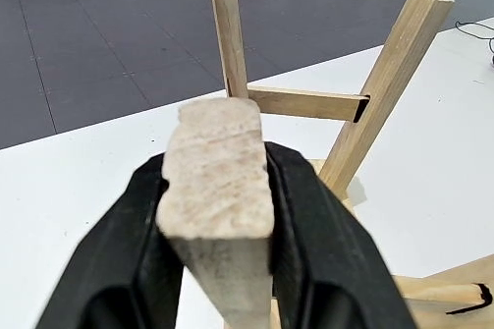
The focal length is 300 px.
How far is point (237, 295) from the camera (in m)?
0.09
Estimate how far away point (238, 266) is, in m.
0.07
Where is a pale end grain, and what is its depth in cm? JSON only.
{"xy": [213, 185], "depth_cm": 6.5}
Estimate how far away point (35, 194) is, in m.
0.33
